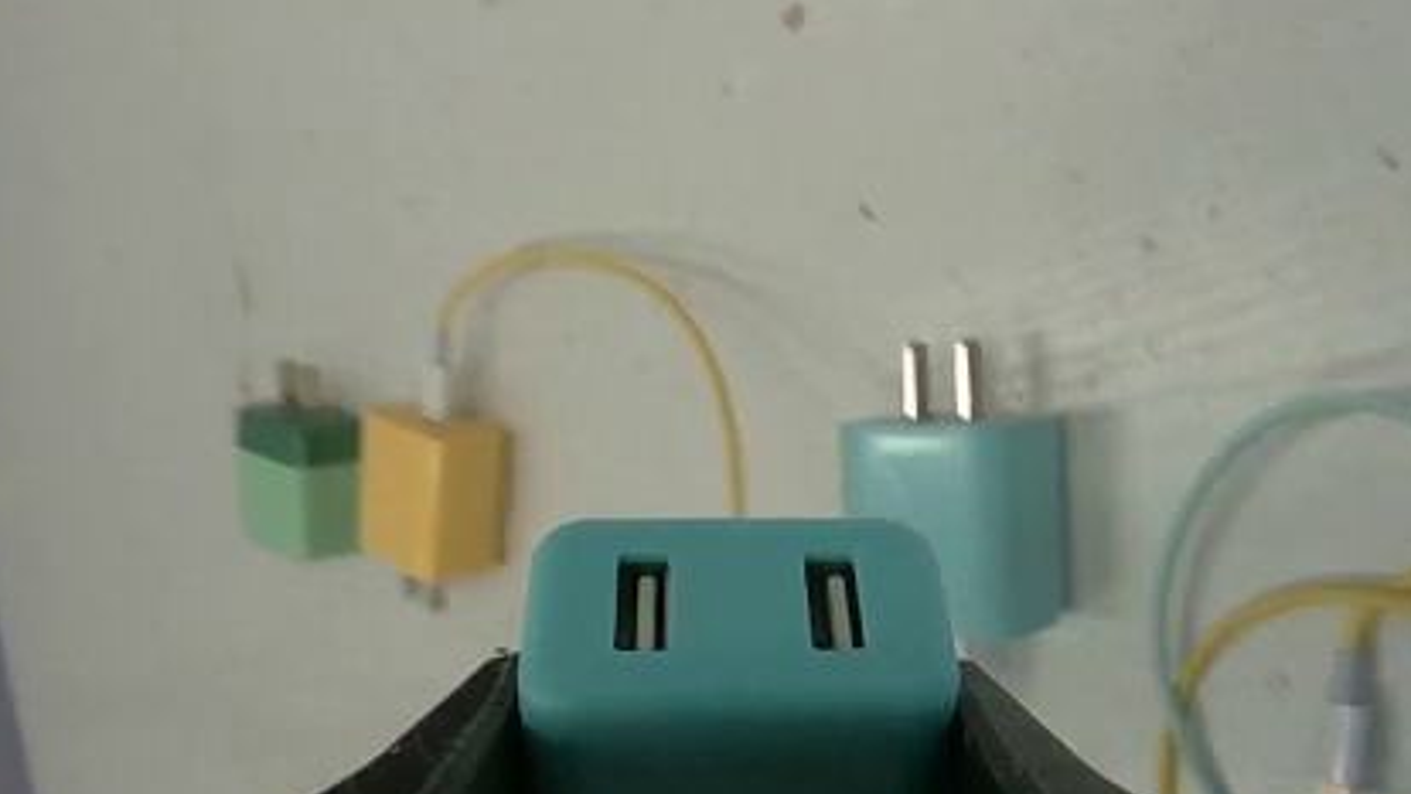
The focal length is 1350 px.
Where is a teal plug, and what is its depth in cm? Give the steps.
Pixel: (734, 683)
Edge pixels: (526, 741), (949, 741)
Span in pixels = 949 - 526 = 423 px
Actual span ~ 3.8 cm
Depth = focal length * actual span / span in pixels = 1350 * 3.8 / 423 = 12.1 cm
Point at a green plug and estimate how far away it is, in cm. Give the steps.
Pixel: (294, 441)
Edge pixels: (296, 362), (296, 557)
Span in pixels = 557 - 362 = 195 px
Actual span ~ 6.4 cm
Depth = focal length * actual span / span in pixels = 1350 * 6.4 / 195 = 44.3 cm
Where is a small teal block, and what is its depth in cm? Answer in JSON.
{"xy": [976, 485], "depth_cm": 25.1}
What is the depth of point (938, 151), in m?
0.28
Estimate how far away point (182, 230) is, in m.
0.49
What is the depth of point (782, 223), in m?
0.31
